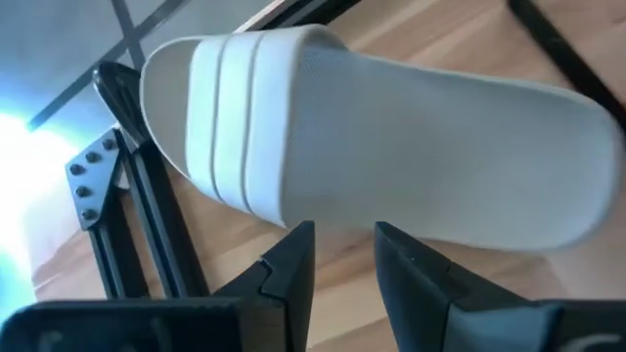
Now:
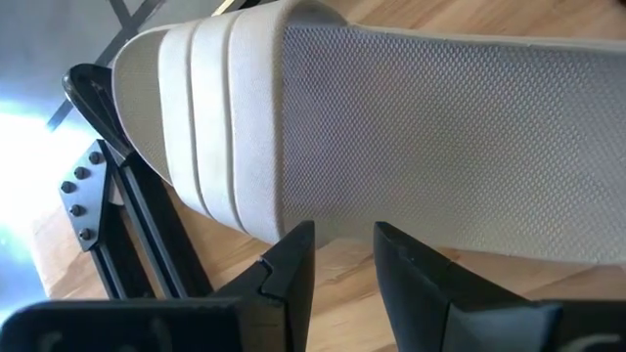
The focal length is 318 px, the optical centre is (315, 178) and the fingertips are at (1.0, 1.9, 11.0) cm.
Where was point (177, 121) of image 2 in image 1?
[202, 115]
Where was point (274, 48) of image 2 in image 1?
[292, 64]
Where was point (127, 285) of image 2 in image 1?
[122, 266]
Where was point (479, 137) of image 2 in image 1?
[456, 148]
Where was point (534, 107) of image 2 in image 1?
[501, 129]
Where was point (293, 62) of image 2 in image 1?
[305, 77]
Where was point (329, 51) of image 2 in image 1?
[336, 71]
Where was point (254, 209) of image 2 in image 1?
[261, 194]
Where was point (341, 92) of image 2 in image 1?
[340, 105]
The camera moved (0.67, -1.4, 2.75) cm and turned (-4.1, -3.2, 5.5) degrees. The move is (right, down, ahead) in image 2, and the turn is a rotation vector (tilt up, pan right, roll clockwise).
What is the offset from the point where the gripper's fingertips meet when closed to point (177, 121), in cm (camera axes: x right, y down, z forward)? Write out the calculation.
Same point in image 1: (202, 115)
Lens distortion: small
Corrected for the turn = (202, 115) rotated by (4.1, 3.2, -5.5) degrees = (213, 103)
Shift in x = 213 - 177 = 36 px
Pixels from centre = 213 - 315 = -102 px
Depth = (focal length * move right - pixels from centre * move ahead) / shift = (318 * 0.67 - (-102) * 2.75) / 36 = (213.06 - (-280.5)) / 36 = 493.56 / 36 = 13.7 cm
Right of the camera = (x - centre x) * depth / focal length = (177 - 315) * 13.7 / 318 = -5.9 cm
Down from the camera = (y - centre y) * depth / focal length = (121 - 178) * 13.7 / 318 = -2.5 cm
From the fingertips = (right, down, depth) - fingertips = (-5.9, -2.5, 13.7) - (1.0, 1.9, 11.0) = (-6.9, -4.4, 2.7) cm
Between the fingers? no
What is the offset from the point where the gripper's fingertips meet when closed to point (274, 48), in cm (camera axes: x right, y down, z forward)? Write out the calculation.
Same point in image 1: (292, 64)
Lens distortion: small
Corrected for the turn = (292, 64) rotated by (4.1, 3.2, -5.5) degrees = (297, 40)
Shift in x = 297 - 274 = 23 px
Pixels from centre = 297 - 315 = -18 px
Depth = (focal length * move right - pixels from centre * move ahead) / shift = (318 * 0.67 - (-18) * 2.75) / 23 = (213.06 - (-49.5)) / 23 = 262.56 / 23 = 11.4 cm
Right of the camera = (x - centre x) * depth / focal length = (274 - 315) * 11.4 / 318 = -1.5 cm
Down from the camera = (y - centre y) * depth / focal length = (48 - 178) * 11.4 / 318 = -4.7 cm
From the fingertips = (right, down, depth) - fingertips = (-1.5, -4.7, 11.4) - (1.0, 1.9, 11.0) = (-2.5, -6.6, 0.4) cm
Between the fingers? no
